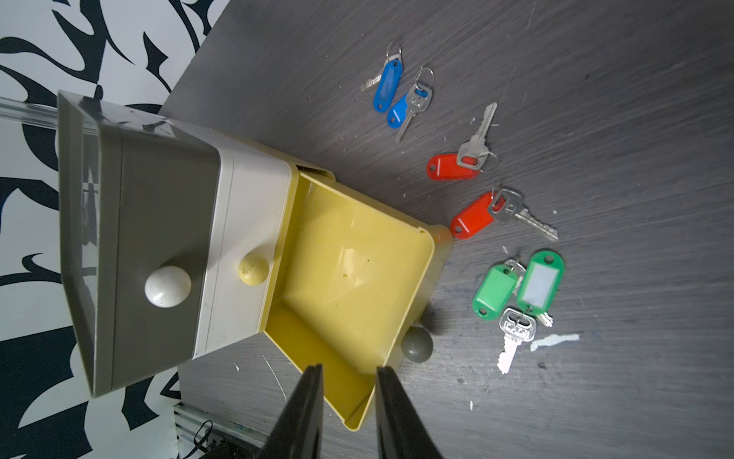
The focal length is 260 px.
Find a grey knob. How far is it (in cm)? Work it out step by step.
Position in the image: (416, 343)
Edge pixels: (409, 359), (426, 331)
Size in pixels = sqrt((426 - 409)^2 + (359 - 331)^2) = 33 px
True size ≈ 2.8 cm
Depth = focal length * true size / size in pixels = 260 * 2.8 / 33 = 22.1 cm
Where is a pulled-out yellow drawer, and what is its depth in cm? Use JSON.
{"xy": [349, 258], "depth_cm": 31.9}
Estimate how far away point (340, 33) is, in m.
0.314
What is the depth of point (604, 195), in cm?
17.8
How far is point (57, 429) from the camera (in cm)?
54.3
